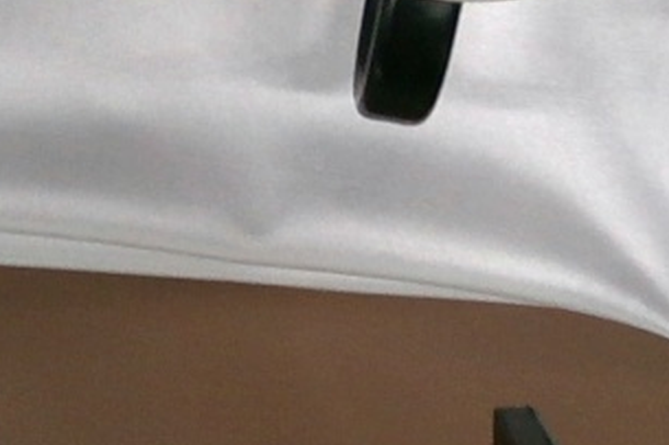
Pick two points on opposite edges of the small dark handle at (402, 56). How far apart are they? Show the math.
Actual span ~ 1.8 cm
Endpoints: (359, 47), (445, 65)
Span in pixels = sqrt((445 - 359)**2 + (65 - 47)**2) = 88 px
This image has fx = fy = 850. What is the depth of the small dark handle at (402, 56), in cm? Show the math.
Depth = focal length * actual span / span in pixels = 850 * 1.8 / 88 = 17.4 cm
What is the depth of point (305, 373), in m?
0.26
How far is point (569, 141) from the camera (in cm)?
23.3
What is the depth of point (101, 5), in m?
0.24
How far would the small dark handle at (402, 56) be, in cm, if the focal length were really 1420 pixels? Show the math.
Depth = focal length * actual span / span in pixels = 1420 * 1.8 / 88 = 29.0 cm
